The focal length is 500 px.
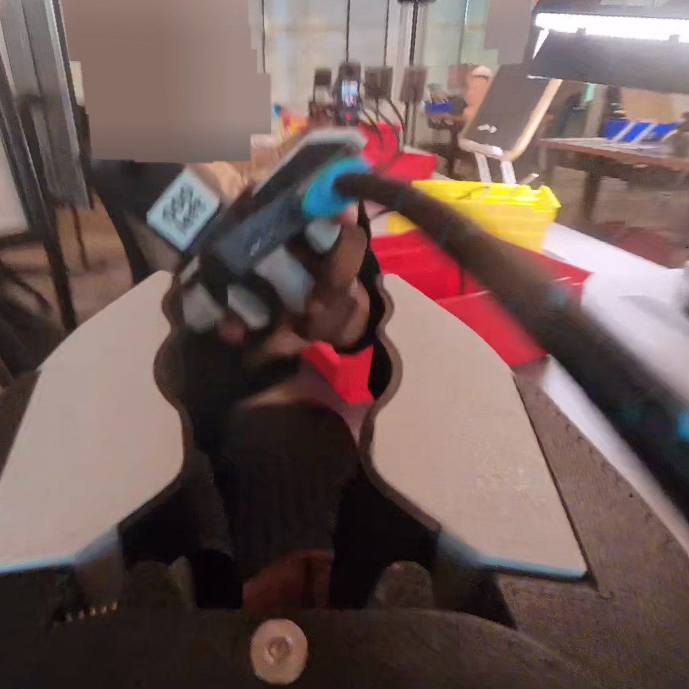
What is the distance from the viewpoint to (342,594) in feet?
0.98

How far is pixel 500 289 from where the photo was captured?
6.5cm

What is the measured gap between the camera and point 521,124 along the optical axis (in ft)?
3.77

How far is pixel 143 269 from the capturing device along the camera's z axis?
3.179 feet

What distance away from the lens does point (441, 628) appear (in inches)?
2.21

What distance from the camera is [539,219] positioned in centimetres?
92.5

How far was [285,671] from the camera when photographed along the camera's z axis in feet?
0.18
